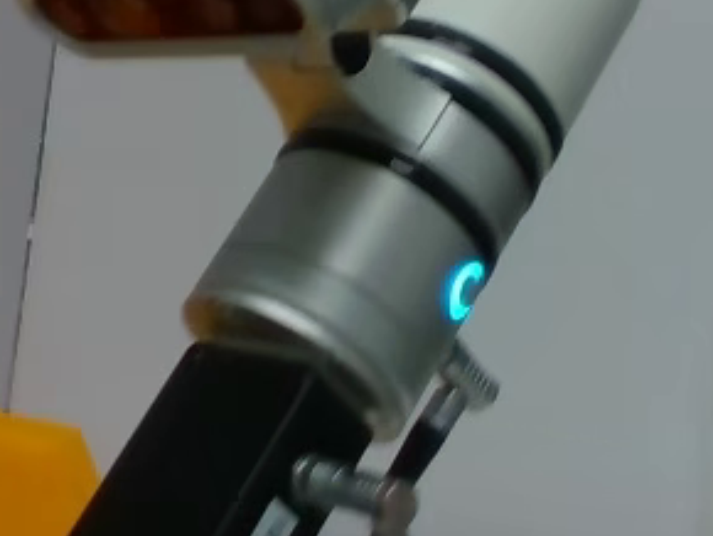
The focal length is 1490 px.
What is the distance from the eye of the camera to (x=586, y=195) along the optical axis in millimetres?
813

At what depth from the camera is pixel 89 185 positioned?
86.7 centimetres

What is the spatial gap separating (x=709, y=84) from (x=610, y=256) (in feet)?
0.342

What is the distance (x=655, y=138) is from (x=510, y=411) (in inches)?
6.57

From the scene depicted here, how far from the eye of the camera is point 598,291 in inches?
32.02

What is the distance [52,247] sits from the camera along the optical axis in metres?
0.873

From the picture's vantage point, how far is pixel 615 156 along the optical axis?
81.0 cm

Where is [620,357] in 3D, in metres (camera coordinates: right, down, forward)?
(0.142, 0.048, 0.812)

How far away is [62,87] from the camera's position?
0.868 m

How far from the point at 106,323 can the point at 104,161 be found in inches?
3.73

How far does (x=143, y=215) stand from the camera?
2.825ft

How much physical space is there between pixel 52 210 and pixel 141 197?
5.5cm

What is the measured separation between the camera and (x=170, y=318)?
0.859 meters

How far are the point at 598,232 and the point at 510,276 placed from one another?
2.08 inches

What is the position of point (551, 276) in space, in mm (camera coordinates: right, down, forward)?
(106, 5, 817)

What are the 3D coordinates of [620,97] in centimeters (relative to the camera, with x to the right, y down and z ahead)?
(14.1, -9.2, 80.8)

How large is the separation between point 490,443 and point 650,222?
0.486 ft

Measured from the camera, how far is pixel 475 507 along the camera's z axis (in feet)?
2.719
